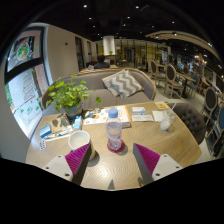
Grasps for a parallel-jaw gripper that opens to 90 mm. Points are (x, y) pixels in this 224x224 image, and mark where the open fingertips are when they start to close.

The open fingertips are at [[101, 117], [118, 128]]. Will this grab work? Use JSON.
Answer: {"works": false, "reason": "slips"}

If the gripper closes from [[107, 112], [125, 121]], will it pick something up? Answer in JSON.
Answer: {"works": true}

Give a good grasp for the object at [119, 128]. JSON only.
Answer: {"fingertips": [[102, 117], [125, 119]]}

